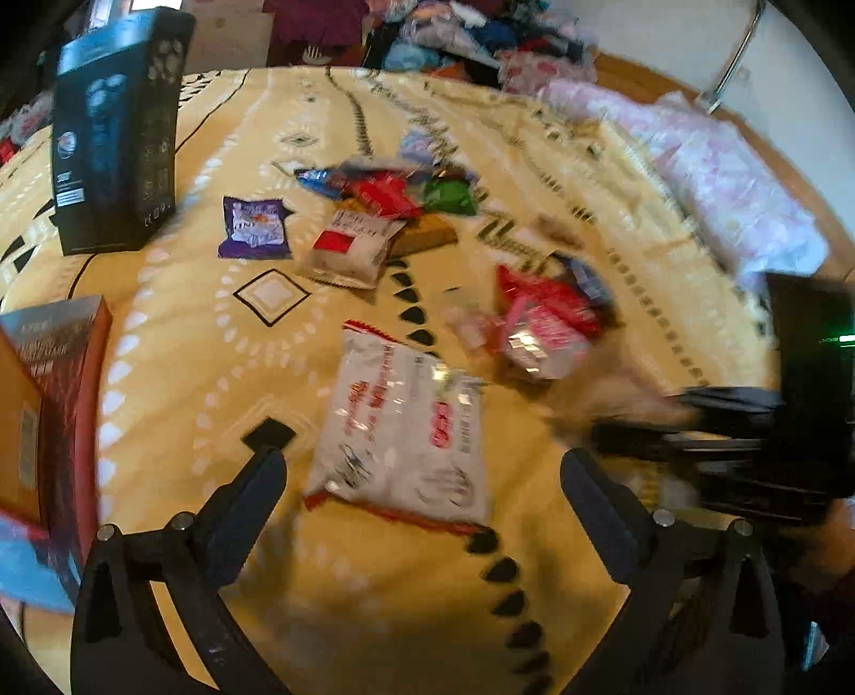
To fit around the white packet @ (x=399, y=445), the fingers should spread seven centimetres.
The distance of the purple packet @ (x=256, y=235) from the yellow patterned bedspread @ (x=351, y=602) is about twenty-three centimetres.
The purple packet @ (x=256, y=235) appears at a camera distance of twenty centimetres.
